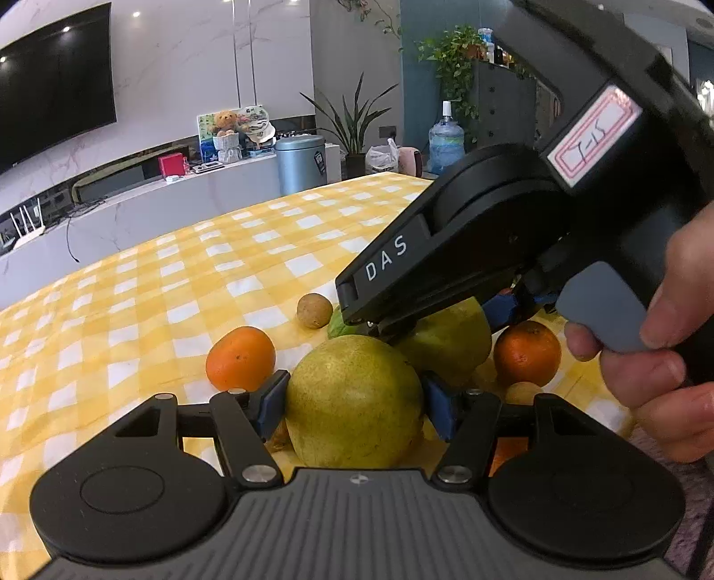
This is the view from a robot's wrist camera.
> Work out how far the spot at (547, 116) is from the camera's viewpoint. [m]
approx. 3.455 meters
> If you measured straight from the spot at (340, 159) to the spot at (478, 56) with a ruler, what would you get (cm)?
approx. 159.8 centimeters
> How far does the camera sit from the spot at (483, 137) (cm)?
approx. 248.5 centimeters
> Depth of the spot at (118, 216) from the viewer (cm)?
approx. 124.3 centimeters
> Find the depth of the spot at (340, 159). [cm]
approx. 198.9 centimeters
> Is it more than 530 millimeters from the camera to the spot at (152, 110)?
yes
